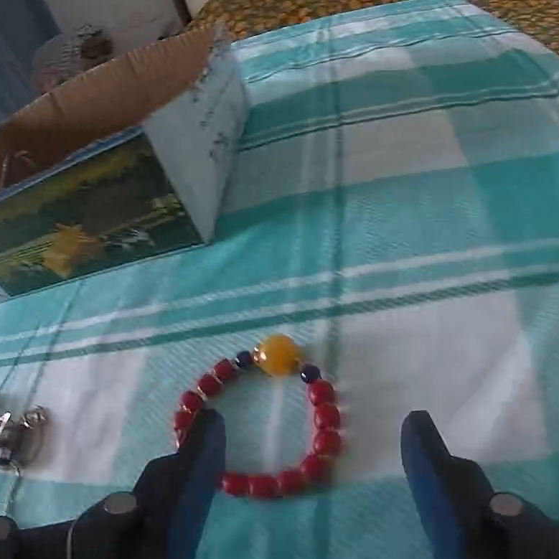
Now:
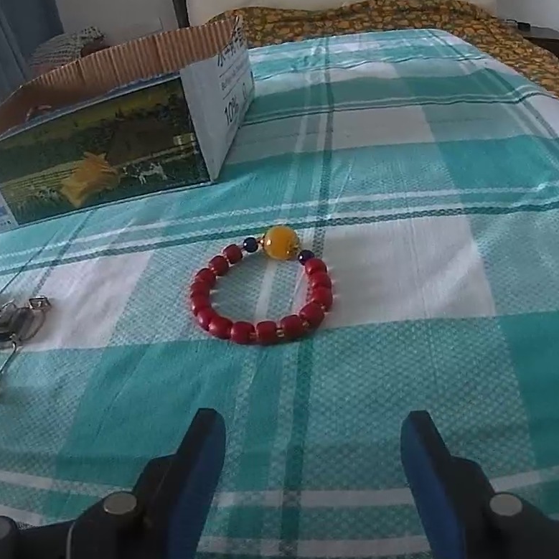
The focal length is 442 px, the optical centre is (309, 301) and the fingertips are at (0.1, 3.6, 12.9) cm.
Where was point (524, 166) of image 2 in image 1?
out of view
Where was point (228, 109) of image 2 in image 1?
[214, 149]
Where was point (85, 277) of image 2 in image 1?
[78, 383]
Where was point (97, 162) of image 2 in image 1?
[73, 234]
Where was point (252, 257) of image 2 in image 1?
[251, 374]
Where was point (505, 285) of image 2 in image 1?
out of view
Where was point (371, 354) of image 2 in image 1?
[396, 519]
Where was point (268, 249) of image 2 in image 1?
[265, 365]
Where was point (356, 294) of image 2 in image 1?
[379, 430]
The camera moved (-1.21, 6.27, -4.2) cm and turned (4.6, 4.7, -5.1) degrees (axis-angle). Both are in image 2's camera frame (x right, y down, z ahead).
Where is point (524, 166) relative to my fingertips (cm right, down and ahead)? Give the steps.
Same point in image 1: out of view, so can't triangulate
Depth ~ 25.2 cm
Right of the camera ~ 13.9 cm
Down from the camera ~ -8.7 cm
Offset = (right, down, depth) - fingertips = (13.9, -8.7, 25.2) - (0.1, 3.6, 12.9) = (13.8, -12.3, 12.3) cm
Between the fingers? no
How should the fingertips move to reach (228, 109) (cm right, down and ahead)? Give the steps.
Same point in image 1: (214, 149)
Lens distortion: too large to triangulate
Depth ~ 29.8 cm
Right of the camera ~ -5.9 cm
Down from the camera ~ -14.0 cm
Offset = (right, down, depth) - fingertips = (-5.9, -14.0, 29.8) - (0.1, 3.6, 12.9) = (-6.0, -17.6, 16.9) cm
Between the fingers? no
